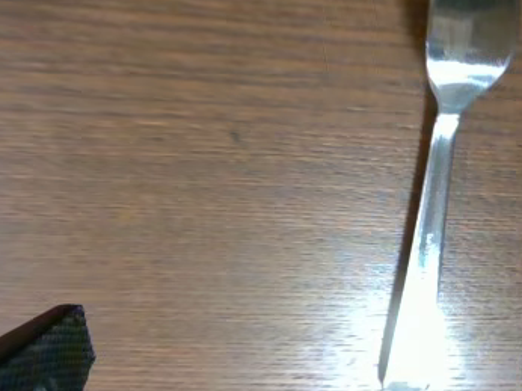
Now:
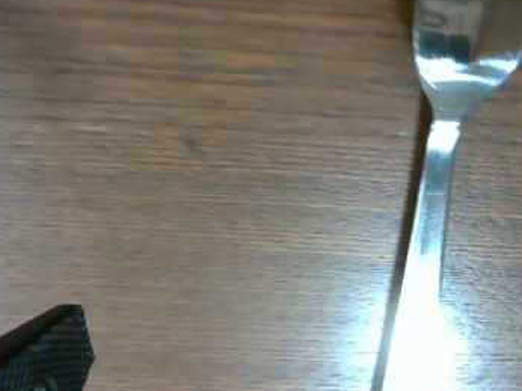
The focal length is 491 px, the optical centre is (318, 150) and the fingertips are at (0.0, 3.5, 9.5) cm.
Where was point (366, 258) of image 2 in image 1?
[380, 232]
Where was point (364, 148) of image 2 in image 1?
[379, 138]
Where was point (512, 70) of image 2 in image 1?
[500, 74]
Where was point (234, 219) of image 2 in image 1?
[270, 200]
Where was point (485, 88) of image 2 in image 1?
[477, 88]
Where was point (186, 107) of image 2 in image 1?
[233, 105]
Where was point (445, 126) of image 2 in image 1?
[448, 118]
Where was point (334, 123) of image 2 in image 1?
[355, 117]
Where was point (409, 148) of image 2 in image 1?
[416, 138]
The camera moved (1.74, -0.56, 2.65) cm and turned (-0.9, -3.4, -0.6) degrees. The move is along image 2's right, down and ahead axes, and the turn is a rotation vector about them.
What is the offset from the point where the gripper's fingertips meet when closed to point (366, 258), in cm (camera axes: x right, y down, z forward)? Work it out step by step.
In image 1: (380, 232)
Lens distortion: small
Corrected for the turn = (380, 232) rotated by (0.9, 3.4, 0.6) degrees = (409, 226)
Shift in x = 409 − 366 = 43 px
Pixels from centre = 409 − 318 = 91 px
Depth = (focal length × move right − pixels from centre × move ahead) ÷ shift = (491 × 1.74 − 91 × 2.65) ÷ 43 = (854.34 − 241.15) ÷ 43 = 613.19 ÷ 43 = 14.3 cm
Right of the camera = (x − centre x) × depth ÷ focal length = (366 − 318) × 14.3 ÷ 491 = 1.4 cm
Down from the camera = (y − centre y) × depth ÷ focal length = (258 − 150) × 14.3 ÷ 491 = 3.1 cm
Offset = (right, down, depth) − fingertips = (1.4, 3.1, 14.3) − (0.0, 3.5, 9.5) = (1.4, -0.4, 4.8) cm
Between the fingers? no
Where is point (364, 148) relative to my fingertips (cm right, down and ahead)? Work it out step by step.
In image 1: (379, 138)
Lens distortion: small
Corrected for the turn = (379, 138) rotated by (0.9, 3.4, 0.6) degrees = (409, 131)
Shift in x = 409 − 364 = 45 px
Pixels from centre = 409 − 318 = 91 px
Depth = (focal length × move right − pixels from centre × move ahead) ÷ shift = (491 × 1.74 − 91 × 2.65) ÷ 45 = (854.34 − 241.15) ÷ 45 = 613.19 ÷ 45 = 13.6 cm
Right of the camera = (x − centre x) × depth ÷ focal length = (364 − 318) × 13.6 ÷ 491 = 1.3 cm
Down from the camera = (y − centre y) × depth ÷ focal length = (148 − 150) × 13.6 ÷ 491 = -0.1 cm
Offset = (right, down, depth) − fingertips = (1.3, -0.1, 13.6) − (0.0, 3.5, 9.5) = (1.3, -3.6, 4.1) cm
Between the fingers? no
